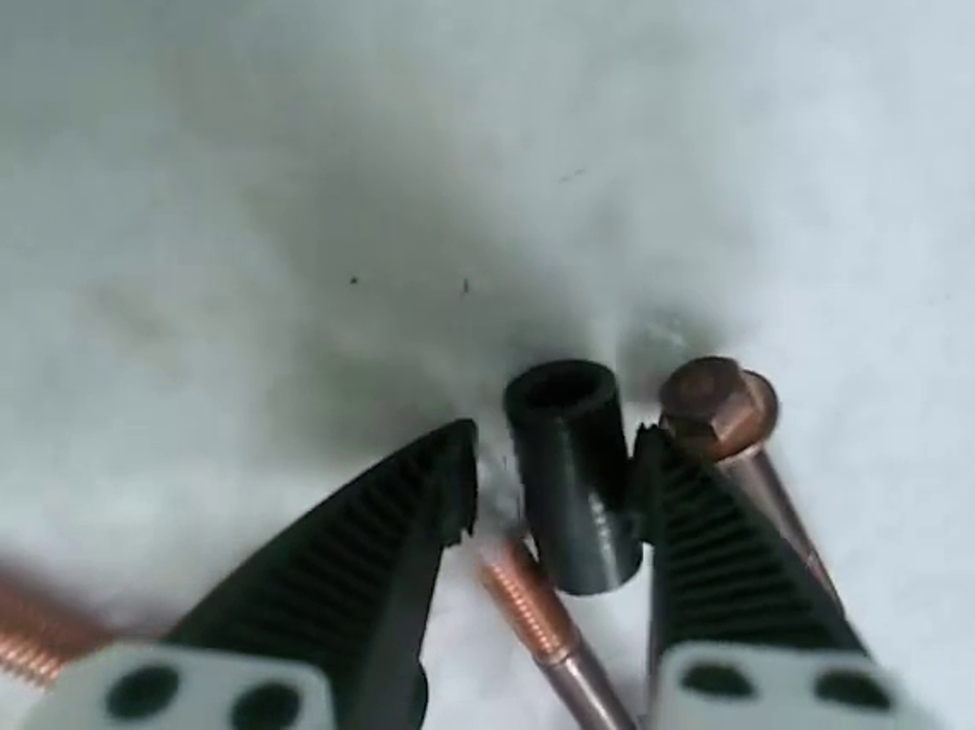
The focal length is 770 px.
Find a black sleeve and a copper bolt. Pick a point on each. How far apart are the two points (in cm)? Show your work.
Black sleeve: pixel (575, 479), depth ≈ 10.9 cm
Copper bolt: pixel (715, 406), depth ≈ 11.5 cm
Offset across the image ≈ 2.3 cm
Depth offset = 11.5 - 10.9 = 0.6 cm
Distance = √(offset across the image² + depth offset²) = √(2.3² + 0.6²) = 2.4 cm
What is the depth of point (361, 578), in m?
0.090
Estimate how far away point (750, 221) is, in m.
0.123
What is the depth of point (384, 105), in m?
0.097
